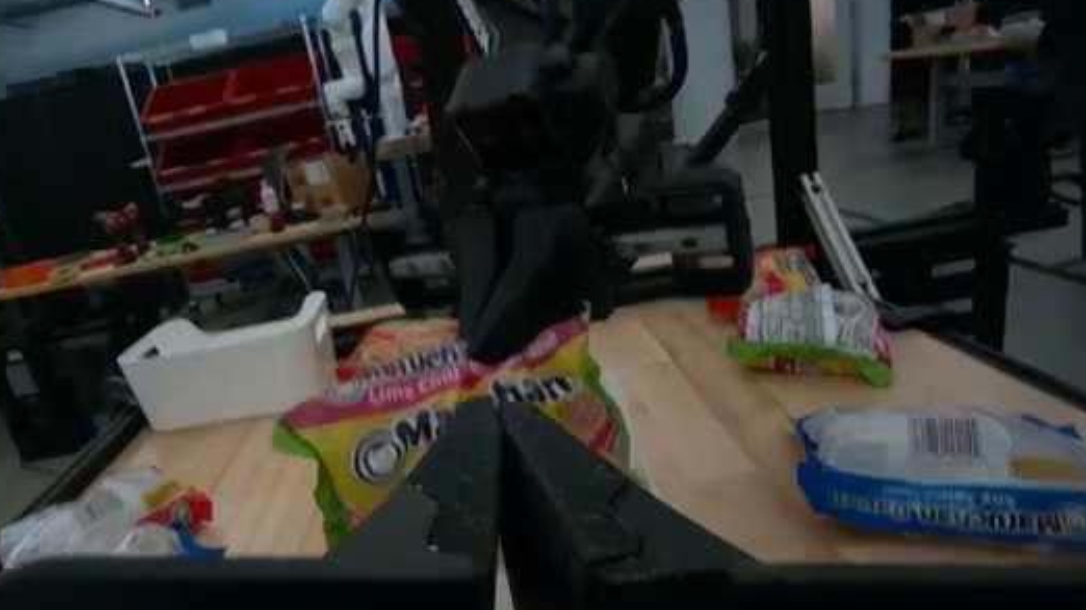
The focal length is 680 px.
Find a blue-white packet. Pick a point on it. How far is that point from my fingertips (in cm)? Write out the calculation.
Where the fingertips would meet: at (507, 434), depth ≈ 11.0 cm
Blue-white packet: at (941, 473), depth ≈ 33.8 cm
Ahead = object depth − fingertip depth = 33.8 − 11.0 = 22.8 cm
Right of the fingertips ≈ 24.2 cm
Down from the fingertips ≈ 6.0 cm
Total distance = √(ahead² + right² + down²) = √(22.8² + 24.2² + 6.0²) = 33.8 cm
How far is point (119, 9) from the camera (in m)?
4.095
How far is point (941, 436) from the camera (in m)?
0.346
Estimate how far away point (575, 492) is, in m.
0.073
